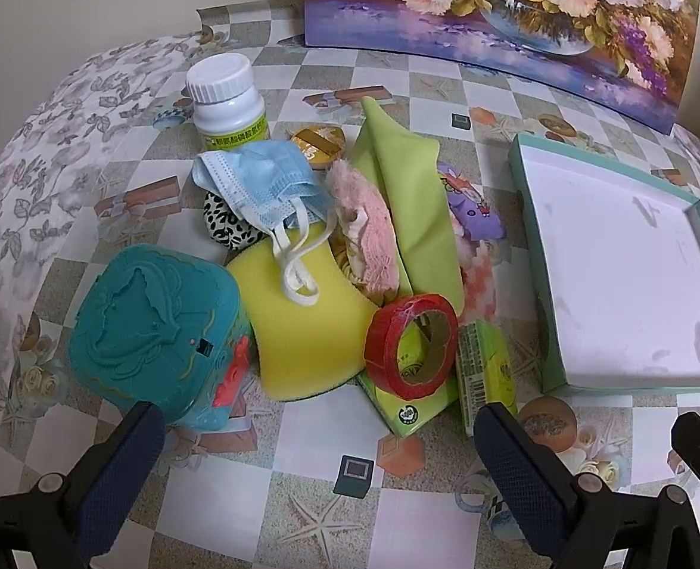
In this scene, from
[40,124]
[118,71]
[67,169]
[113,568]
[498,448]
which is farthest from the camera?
[118,71]

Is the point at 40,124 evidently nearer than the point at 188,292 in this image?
No

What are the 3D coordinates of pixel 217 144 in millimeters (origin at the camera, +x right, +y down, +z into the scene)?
(-102, -112, 260)

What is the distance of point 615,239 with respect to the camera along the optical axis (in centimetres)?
28.0

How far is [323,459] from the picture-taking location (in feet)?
0.66

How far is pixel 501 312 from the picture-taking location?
0.25m

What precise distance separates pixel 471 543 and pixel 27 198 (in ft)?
1.80

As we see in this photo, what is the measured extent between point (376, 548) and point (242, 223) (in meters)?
0.22

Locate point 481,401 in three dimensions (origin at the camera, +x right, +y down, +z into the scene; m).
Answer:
(0.070, 0.060, 0.178)

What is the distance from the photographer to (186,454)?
0.20 meters

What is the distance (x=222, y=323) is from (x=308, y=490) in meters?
0.12

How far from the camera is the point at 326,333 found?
0.19m

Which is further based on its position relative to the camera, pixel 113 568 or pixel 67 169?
pixel 67 169

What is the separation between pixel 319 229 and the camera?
0.21 metres

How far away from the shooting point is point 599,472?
0.19 metres

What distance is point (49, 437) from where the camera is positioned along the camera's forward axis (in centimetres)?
18.9

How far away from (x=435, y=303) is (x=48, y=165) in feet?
1.55

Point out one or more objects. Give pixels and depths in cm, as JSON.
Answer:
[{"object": "light green cloth", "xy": [411, 201], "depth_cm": 21.6}, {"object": "yellow sponge", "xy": [304, 326], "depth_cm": 18.9}, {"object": "teal plastic toy box", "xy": [155, 320], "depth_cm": 14.6}, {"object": "blue face mask", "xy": [263, 183], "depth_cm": 21.8}, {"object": "pink fluffy cloth", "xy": [372, 227], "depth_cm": 18.6}, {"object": "leopard-print soft ball", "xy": [224, 231], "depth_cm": 22.9}]
